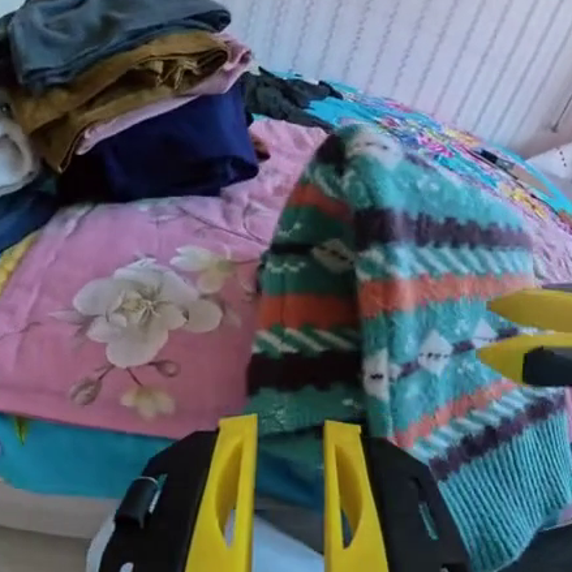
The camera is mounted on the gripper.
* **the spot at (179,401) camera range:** 33 cm
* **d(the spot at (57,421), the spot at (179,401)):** 12 cm
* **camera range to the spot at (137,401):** 32 cm
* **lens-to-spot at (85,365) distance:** 33 cm
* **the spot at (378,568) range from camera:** 6 cm
